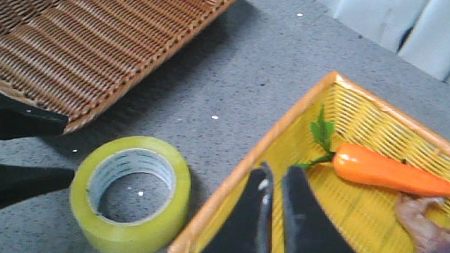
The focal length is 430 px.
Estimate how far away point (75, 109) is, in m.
0.496
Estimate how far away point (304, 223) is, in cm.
8.3
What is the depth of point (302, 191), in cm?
9.6
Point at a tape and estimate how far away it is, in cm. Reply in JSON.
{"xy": [131, 154], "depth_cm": 45.2}
